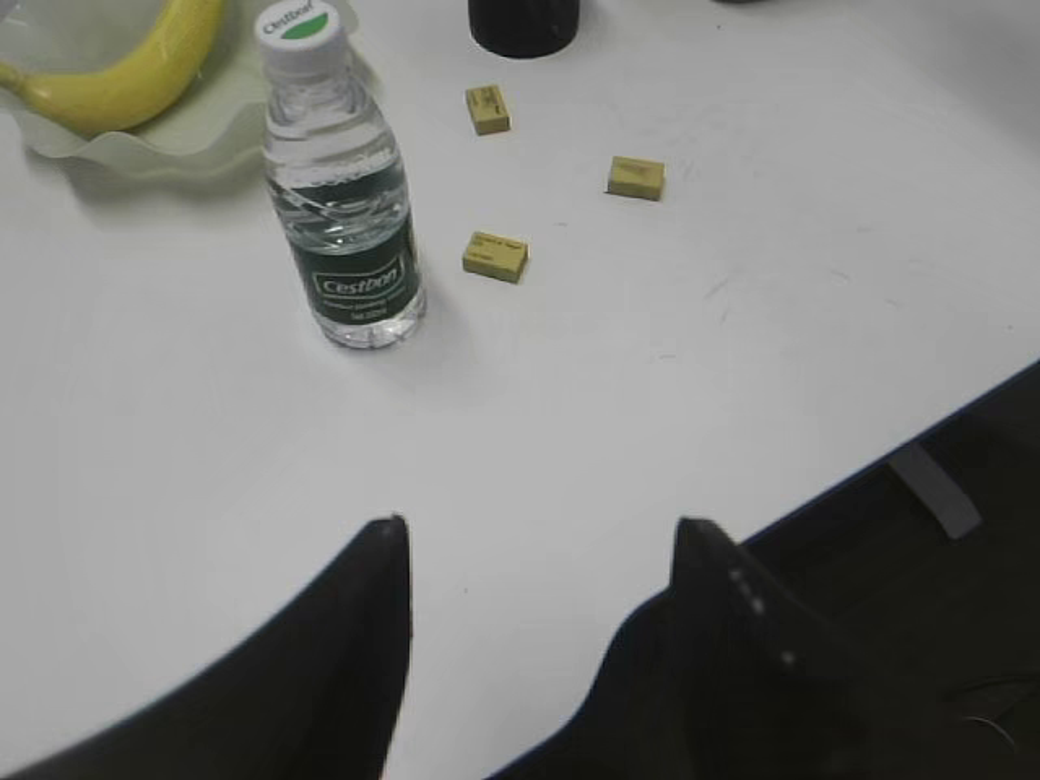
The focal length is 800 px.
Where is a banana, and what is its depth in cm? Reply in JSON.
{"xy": [121, 96], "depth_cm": 48.1}
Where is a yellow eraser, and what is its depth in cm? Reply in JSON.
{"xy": [493, 255], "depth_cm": 43.6}
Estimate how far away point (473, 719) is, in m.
0.317
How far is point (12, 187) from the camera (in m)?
0.480
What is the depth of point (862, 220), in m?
0.464
